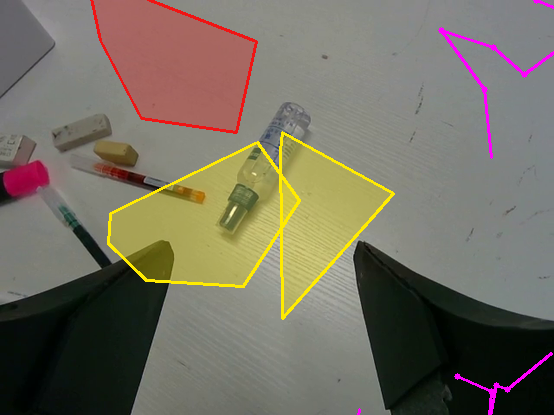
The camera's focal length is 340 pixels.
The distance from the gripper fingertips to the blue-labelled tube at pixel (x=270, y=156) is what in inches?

6.2 inches

